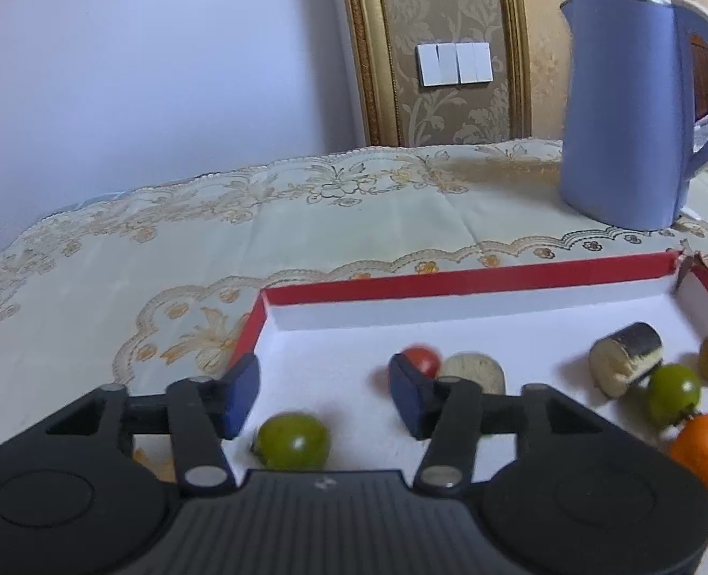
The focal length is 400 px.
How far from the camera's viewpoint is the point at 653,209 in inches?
11.90

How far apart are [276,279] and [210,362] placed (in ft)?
0.313

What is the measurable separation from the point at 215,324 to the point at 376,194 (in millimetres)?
234

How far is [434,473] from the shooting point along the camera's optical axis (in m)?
0.064

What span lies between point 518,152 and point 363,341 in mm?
403

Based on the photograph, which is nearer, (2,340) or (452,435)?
(452,435)

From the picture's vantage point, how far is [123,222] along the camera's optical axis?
461mm

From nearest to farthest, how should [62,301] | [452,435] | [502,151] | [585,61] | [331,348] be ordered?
[452,435] < [331,348] < [585,61] < [62,301] < [502,151]

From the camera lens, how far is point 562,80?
81.2 cm

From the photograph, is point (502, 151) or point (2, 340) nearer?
point (2, 340)

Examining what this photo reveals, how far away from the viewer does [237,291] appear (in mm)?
312

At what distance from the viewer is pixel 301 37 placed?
71.1 cm

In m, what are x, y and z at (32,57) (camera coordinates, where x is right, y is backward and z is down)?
(-0.701, -0.557, -0.500)

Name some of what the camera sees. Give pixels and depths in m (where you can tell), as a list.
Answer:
- green fruit (291, 440): 0.165 m
- orange (707, 451)
- blue kettle (627, 111): 0.270 m
- cut stub (627, 362): 0.171 m
- red tomato (421, 361)

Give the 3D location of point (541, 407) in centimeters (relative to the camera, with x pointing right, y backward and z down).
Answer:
(4.3, -8.2, 2.8)

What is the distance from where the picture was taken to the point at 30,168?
68.6 centimetres

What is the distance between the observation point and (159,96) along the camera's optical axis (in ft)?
2.307

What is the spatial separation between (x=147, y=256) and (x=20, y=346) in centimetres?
16.7
